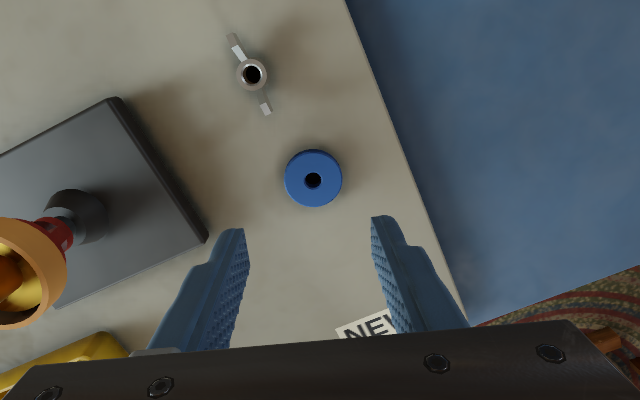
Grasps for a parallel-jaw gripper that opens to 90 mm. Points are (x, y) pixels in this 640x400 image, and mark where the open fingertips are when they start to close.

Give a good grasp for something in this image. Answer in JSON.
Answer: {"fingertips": [[220, 78], [286, 70]]}

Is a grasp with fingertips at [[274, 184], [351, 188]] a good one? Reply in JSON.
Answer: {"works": true}

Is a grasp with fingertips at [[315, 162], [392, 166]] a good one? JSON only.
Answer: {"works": false, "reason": "finger_hits_object"}

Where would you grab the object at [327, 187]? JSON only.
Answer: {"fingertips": [[269, 177], [357, 174]]}

